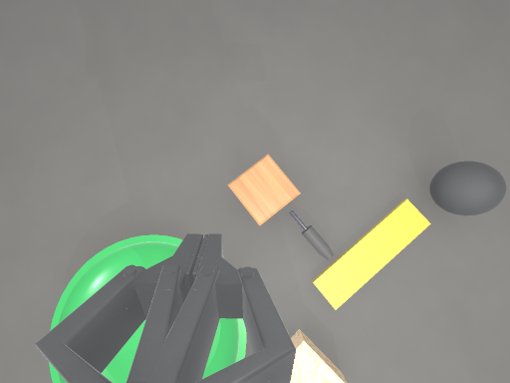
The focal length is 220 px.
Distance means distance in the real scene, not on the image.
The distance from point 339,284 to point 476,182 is 10.9 cm.
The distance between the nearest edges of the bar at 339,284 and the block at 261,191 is 5.6 cm.
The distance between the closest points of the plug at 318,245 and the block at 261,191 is 0.6 cm.
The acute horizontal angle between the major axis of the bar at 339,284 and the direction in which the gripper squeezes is 40 deg.
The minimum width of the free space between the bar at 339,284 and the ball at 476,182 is 1.2 cm.
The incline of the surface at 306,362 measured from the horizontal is 0 deg.
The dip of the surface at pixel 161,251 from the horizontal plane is 36 deg.
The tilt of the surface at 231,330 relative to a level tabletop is 41 deg.
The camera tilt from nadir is 9 deg.
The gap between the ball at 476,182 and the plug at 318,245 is 8.2 cm.
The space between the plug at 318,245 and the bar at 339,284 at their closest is 0.6 cm.
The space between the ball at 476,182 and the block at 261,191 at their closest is 9.8 cm.
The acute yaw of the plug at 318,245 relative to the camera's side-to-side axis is 50 deg.
